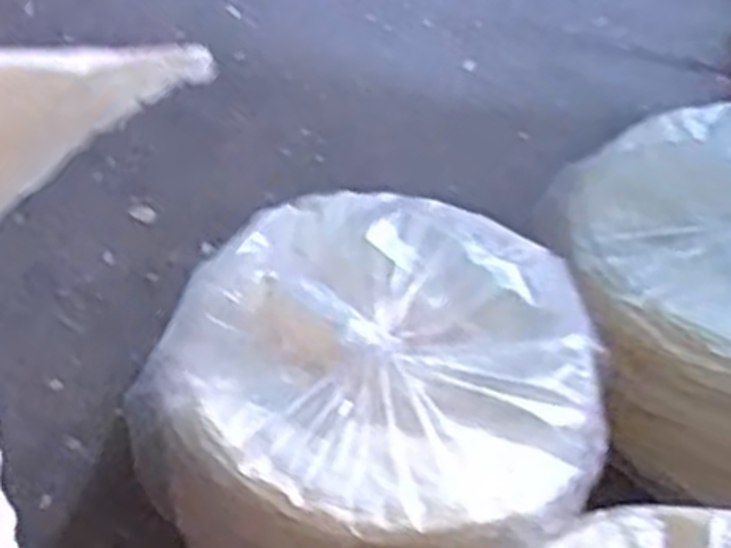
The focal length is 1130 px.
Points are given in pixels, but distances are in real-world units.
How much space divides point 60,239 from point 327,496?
0.58 metres

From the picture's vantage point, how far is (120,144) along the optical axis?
55.58 inches

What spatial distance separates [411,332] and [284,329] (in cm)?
11.0

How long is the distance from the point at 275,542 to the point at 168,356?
19.2 centimetres

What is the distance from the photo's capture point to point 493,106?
1.55m

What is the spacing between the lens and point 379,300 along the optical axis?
106.7 cm

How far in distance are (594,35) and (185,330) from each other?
83.1 centimetres

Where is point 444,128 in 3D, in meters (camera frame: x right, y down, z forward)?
(0.104, -0.196, 1.540)

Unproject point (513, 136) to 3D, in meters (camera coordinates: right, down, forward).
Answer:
(0.191, -0.180, 1.508)

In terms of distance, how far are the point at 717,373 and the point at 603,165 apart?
25.6 centimetres

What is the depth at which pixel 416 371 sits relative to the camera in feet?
3.22

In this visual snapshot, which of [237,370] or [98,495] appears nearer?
[237,370]

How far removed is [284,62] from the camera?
62.90 inches

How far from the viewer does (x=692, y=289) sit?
1.10m

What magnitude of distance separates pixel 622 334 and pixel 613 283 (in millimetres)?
49

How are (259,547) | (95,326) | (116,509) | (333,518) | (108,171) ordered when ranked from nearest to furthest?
(333,518)
(259,547)
(116,509)
(95,326)
(108,171)

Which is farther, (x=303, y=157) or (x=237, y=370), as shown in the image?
(x=303, y=157)

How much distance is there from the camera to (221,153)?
147.7 cm

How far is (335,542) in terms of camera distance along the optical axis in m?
0.91

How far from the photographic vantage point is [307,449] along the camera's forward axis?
0.94 metres

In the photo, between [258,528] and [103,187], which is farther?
[103,187]

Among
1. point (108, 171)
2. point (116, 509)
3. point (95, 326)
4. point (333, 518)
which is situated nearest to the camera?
point (333, 518)

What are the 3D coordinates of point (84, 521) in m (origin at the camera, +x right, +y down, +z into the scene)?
(-0.283, 0.249, 1.126)
